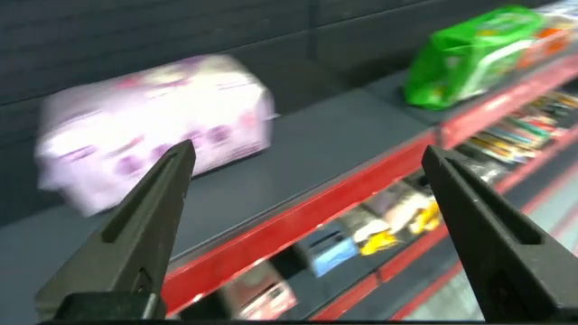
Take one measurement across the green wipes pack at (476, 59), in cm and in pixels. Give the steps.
Real size ≈ 10.3 cm
Edge pixels: (461, 23), (488, 87)
Size in the image = sqrt((488 - 461)^2 + (87 - 23)^2) = 69 px
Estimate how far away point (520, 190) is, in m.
1.30
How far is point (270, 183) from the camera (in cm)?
34.8
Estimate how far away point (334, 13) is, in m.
0.60
